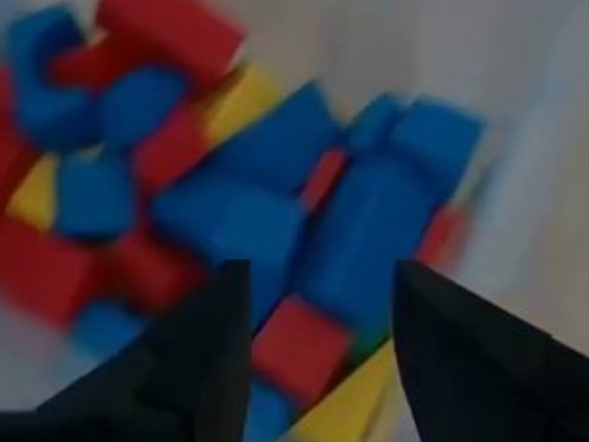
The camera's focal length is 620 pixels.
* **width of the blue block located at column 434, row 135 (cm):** 3
